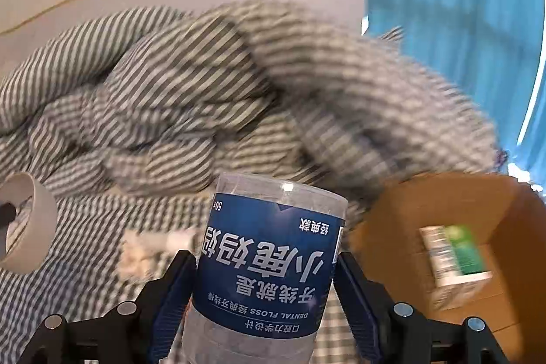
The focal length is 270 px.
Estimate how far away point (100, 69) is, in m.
0.469
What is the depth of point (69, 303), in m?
0.312
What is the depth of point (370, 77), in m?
0.282
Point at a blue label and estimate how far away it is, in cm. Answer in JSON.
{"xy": [269, 255], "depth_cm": 9.1}
